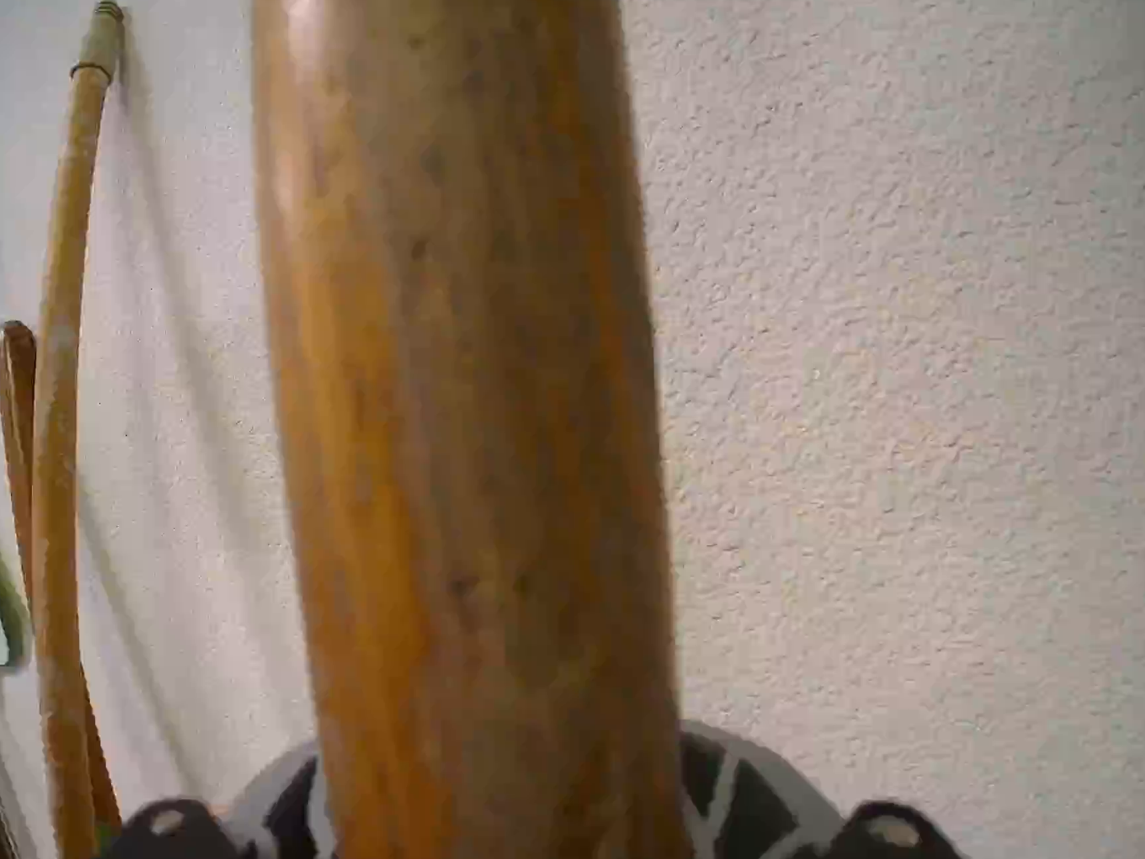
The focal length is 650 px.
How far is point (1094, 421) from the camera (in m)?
0.184
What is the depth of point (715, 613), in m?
0.260
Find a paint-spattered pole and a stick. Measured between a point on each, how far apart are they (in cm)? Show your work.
Paint-spattered pole: pixel (451, 215), depth: about 5.8 cm
Stick: pixel (66, 724), depth: about 33.1 cm
Offset in the image plane: about 28.7 cm
Depth offset = 33.1 - 5.8 = 27.3 cm
Straight-line distance = sqrt(offset in the image plane^2 + depth offset^2) = sqrt(28.7^2 + 27.3^2) = 39.6 cm
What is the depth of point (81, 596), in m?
0.538
